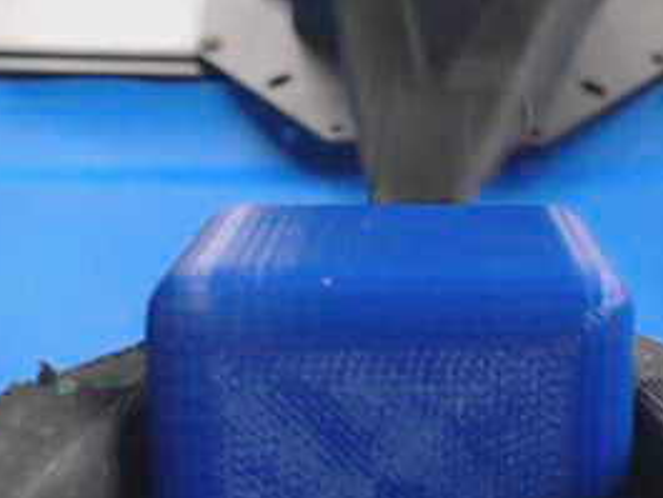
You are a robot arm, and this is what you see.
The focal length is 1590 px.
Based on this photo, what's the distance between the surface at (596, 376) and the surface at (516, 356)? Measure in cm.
0.6 cm.
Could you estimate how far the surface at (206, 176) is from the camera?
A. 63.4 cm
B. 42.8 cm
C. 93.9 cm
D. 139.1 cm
A.
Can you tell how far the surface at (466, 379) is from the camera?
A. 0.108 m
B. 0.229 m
A.
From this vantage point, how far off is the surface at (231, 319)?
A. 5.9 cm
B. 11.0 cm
B.
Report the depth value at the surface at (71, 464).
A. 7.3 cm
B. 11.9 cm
B.
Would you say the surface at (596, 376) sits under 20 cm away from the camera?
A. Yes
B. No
A.
